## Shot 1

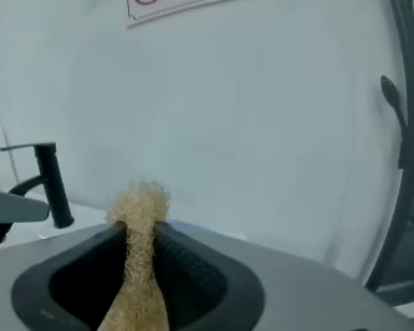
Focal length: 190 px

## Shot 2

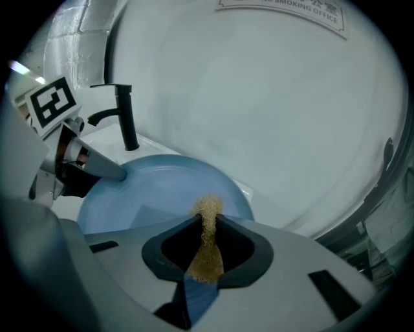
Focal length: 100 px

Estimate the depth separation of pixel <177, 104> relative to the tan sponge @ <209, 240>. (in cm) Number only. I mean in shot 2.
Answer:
12.2
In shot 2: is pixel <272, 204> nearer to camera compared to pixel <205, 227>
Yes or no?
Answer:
No.
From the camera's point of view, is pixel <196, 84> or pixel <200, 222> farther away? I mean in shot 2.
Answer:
pixel <196, 84>
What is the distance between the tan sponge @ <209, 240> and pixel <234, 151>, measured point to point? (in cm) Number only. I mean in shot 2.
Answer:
16.8
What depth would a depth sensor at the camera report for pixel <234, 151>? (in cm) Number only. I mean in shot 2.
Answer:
20.4
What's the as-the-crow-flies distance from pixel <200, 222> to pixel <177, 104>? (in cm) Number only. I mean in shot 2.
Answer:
26.2
